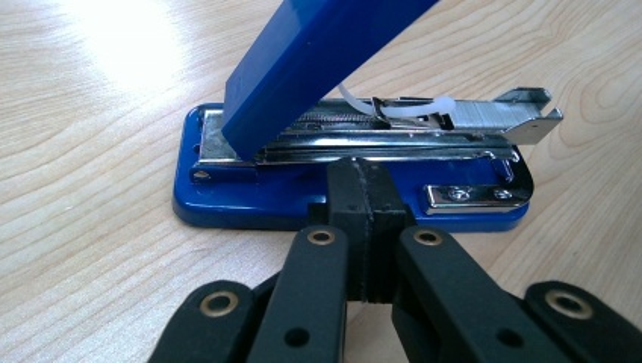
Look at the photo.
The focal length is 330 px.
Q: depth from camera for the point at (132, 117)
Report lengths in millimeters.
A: 131 millimeters
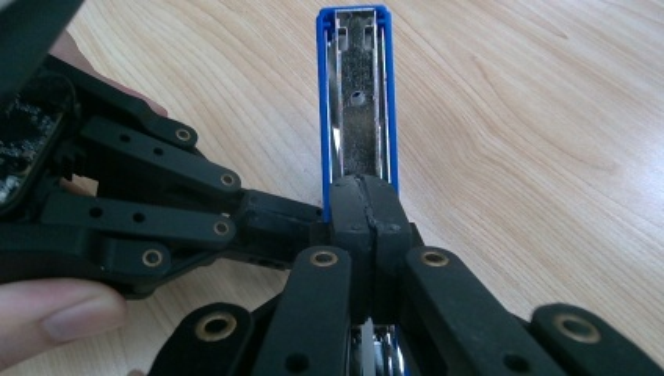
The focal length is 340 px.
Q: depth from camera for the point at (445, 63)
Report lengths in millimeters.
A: 204 millimeters
